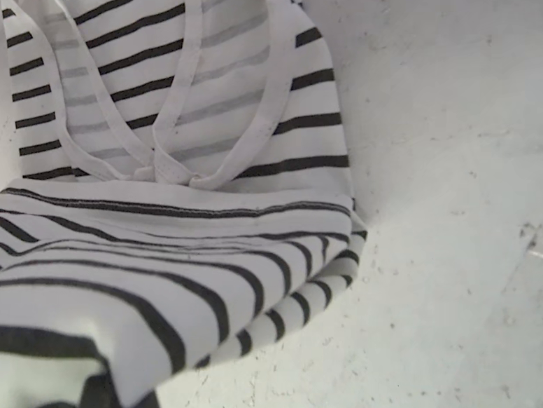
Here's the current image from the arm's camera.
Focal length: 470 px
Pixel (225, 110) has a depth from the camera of 9.7 inches.
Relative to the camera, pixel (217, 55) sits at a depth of 9.7 inches.
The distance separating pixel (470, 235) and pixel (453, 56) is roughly 2.6 inches.
